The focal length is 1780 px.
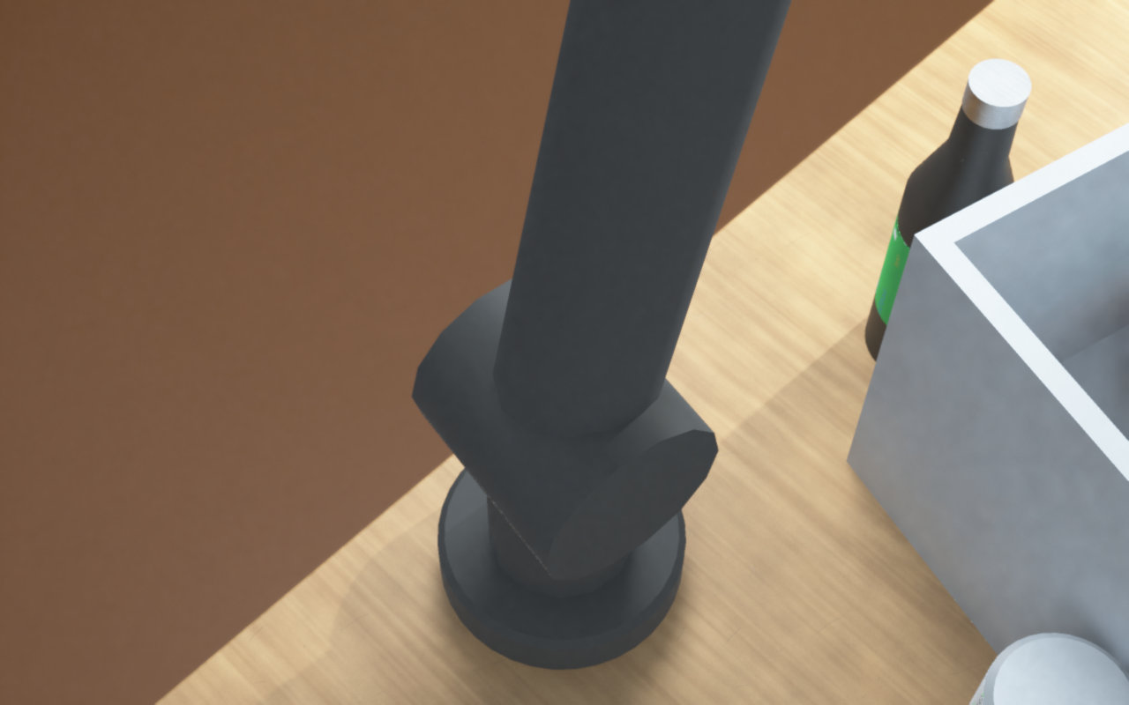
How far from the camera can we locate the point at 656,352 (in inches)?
29.89

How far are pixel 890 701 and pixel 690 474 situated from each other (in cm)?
19.2

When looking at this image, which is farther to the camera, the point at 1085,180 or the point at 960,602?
the point at 960,602

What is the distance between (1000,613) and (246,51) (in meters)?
1.576

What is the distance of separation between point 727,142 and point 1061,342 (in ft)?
1.398

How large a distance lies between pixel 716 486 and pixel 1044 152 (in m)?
0.325

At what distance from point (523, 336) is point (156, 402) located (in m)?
1.311

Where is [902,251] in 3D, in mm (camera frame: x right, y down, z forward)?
(182, -54, 958)

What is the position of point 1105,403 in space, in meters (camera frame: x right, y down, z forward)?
(0.313, 0.029, 1.031)

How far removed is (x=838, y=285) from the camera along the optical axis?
1.076 m

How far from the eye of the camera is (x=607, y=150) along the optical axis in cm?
65.8

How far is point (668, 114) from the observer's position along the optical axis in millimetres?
637

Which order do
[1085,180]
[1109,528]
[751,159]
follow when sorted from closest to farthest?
[1109,528] → [1085,180] → [751,159]

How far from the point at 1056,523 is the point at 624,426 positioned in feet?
0.692

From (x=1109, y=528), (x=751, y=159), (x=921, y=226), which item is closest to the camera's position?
(x=1109, y=528)

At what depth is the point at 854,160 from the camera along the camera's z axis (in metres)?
1.126

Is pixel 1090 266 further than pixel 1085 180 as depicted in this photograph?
Yes

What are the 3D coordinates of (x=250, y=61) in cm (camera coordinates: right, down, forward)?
(-39.9, -37.0, 226.3)

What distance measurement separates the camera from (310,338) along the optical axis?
204.4 cm

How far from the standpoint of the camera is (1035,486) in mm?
832

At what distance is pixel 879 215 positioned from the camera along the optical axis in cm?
110.4

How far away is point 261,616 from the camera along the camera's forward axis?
95.9 centimetres

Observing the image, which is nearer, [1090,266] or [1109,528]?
[1109,528]
